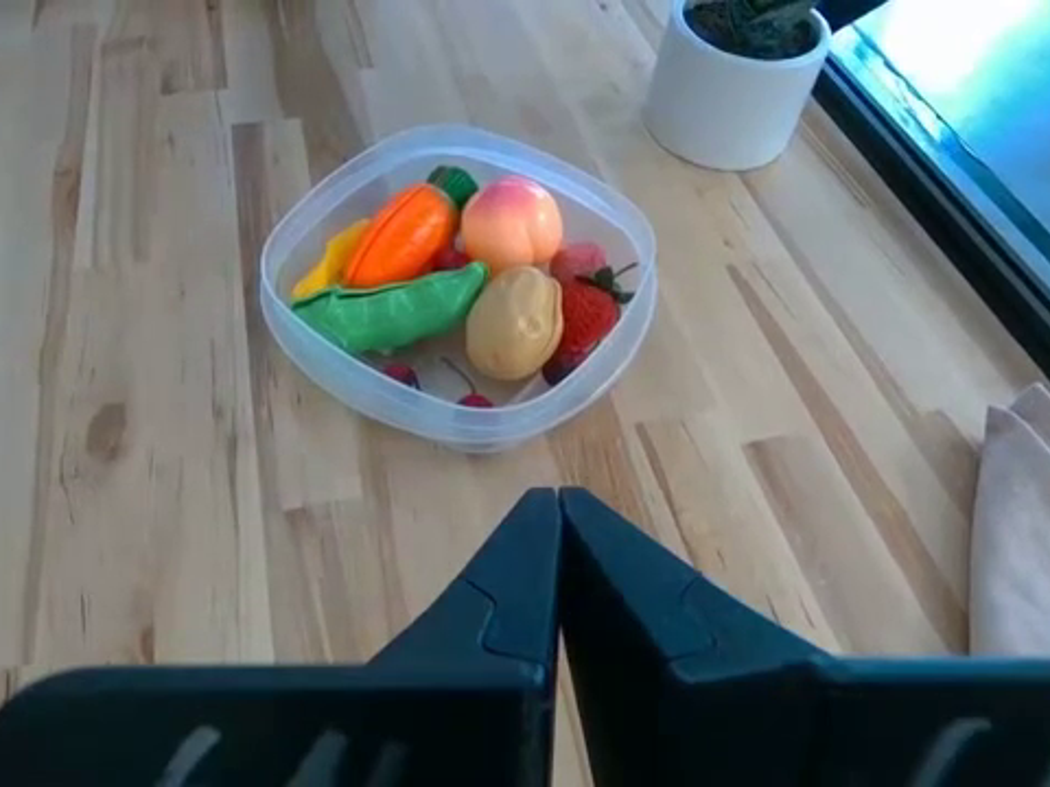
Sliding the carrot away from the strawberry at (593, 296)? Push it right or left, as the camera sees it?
left

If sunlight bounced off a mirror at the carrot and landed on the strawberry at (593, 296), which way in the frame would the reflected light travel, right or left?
right

